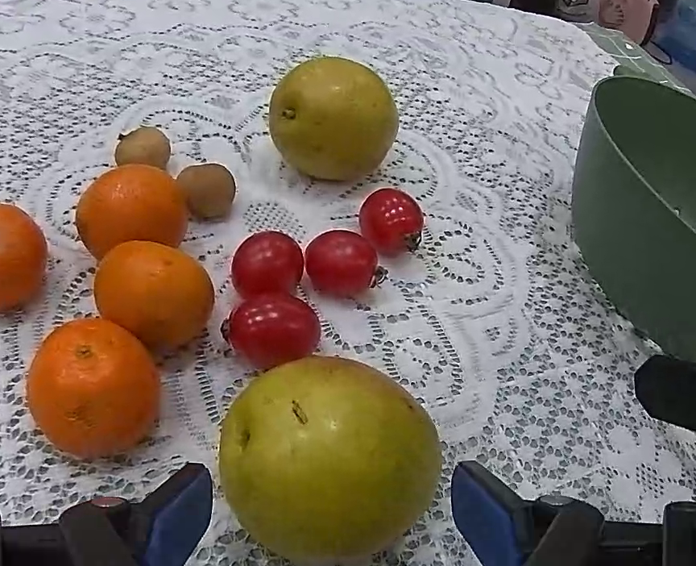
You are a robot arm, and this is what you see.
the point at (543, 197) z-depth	35.2cm.
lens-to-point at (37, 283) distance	21.8cm.
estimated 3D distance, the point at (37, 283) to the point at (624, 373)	26.8cm.
